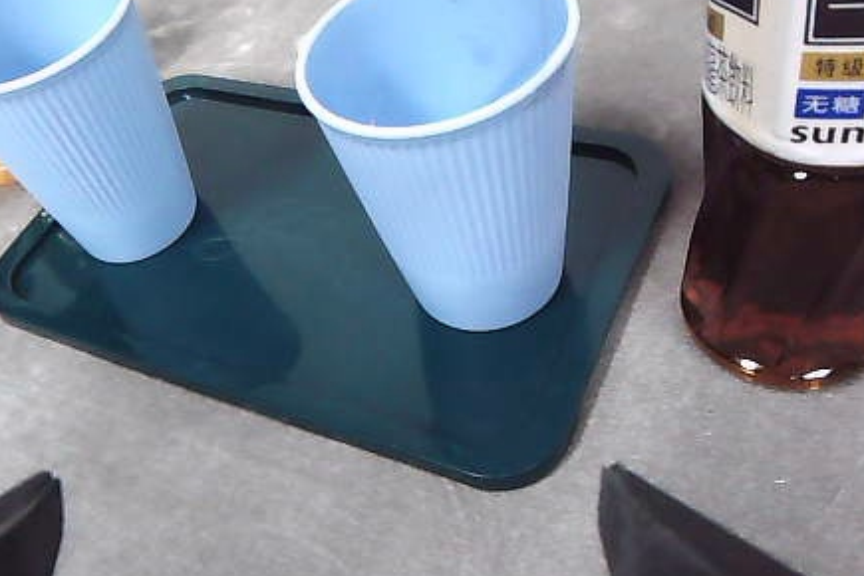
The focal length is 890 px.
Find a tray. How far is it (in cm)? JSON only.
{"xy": [277, 310], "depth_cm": 36.0}
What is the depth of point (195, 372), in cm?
34.7
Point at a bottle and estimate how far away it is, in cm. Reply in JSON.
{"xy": [827, 12], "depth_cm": 18.4}
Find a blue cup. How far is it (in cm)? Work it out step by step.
Location: (56, 26)
Edges: (12, 171), (148, 40)
Apparent span = sqrt((148 - 12)^2 + (171 - 40)^2) = 189 px
Physical span ≈ 7.4 cm
Distance from the camera = focal length * physical span / apparent span = 890 * 7.4 / 189 = 34.8 cm
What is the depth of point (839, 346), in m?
0.269
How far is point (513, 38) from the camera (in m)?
0.294
